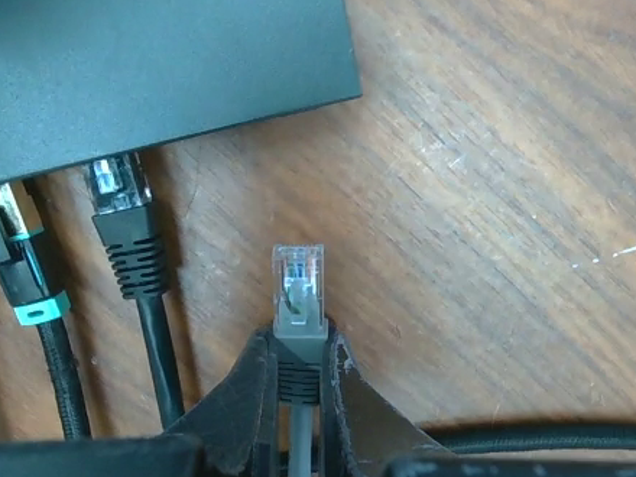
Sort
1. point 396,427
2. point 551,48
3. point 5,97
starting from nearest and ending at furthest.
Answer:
point 396,427, point 5,97, point 551,48

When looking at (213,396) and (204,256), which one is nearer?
(213,396)

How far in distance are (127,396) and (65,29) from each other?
0.10 m

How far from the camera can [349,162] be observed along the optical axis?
140mm

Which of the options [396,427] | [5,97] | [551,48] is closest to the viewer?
[396,427]

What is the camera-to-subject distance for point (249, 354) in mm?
123

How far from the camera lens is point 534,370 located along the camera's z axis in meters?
0.15

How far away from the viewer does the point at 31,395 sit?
0.508 ft

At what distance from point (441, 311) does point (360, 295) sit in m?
0.02

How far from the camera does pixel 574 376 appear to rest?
15.2cm

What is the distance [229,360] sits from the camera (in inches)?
5.99

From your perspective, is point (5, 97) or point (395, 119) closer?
point (5, 97)

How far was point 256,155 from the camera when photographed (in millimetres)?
140

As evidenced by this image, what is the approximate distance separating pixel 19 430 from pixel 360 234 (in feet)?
0.37

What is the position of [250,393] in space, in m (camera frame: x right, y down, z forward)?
(-0.012, 0.027, 0.099)

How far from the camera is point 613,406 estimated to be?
0.15 m

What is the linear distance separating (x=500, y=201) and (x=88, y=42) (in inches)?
3.91

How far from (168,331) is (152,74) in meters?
0.06

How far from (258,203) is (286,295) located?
2.6 cm

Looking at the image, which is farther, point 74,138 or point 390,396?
point 390,396

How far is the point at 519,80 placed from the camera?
0.446ft

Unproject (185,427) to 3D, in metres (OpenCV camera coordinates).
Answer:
(-0.020, 0.028, 0.083)

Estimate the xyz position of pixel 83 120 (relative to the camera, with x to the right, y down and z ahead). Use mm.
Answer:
(-47, -24, 114)
